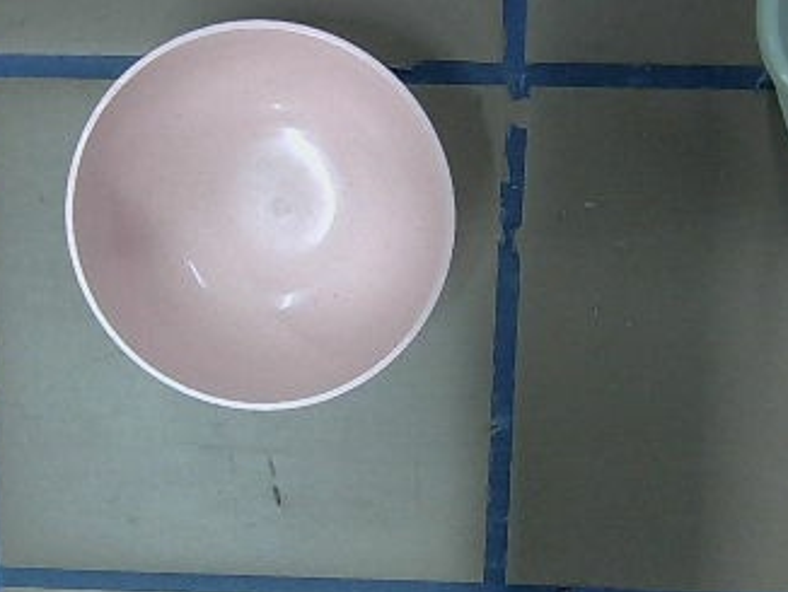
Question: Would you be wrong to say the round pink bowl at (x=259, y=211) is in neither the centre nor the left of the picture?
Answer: Yes.

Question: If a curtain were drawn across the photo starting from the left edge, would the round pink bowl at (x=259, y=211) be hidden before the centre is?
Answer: Yes.

